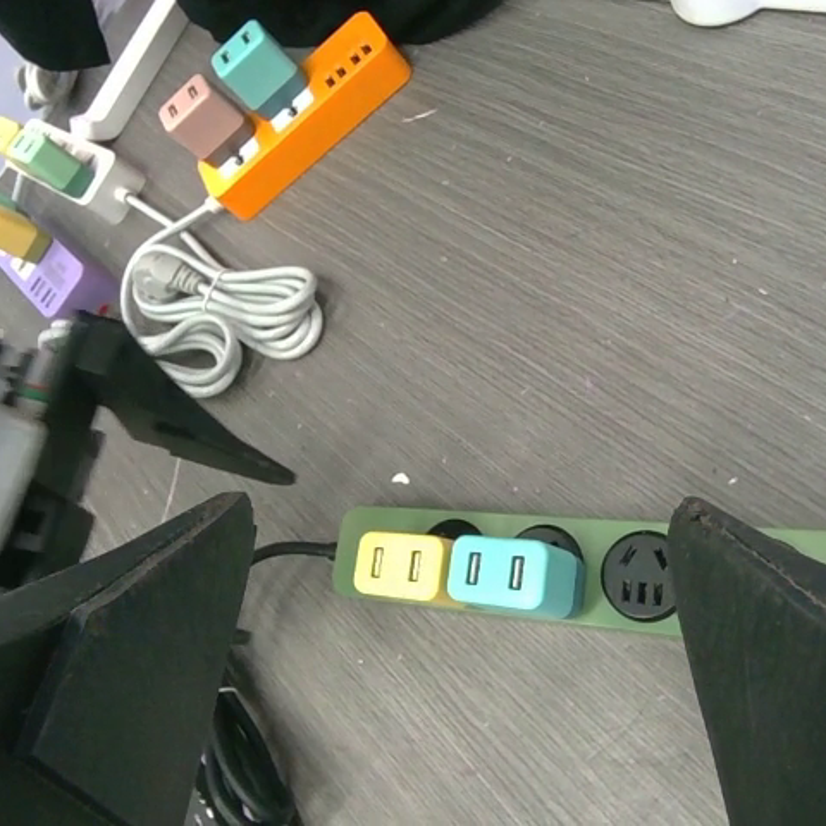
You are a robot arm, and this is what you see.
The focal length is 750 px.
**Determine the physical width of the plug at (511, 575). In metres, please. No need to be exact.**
Something like 0.03 metres.

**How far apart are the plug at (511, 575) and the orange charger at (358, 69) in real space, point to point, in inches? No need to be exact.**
14 inches

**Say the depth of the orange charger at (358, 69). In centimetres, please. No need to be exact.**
47 centimetres.

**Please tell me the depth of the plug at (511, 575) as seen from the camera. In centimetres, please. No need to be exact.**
Around 28 centimetres.

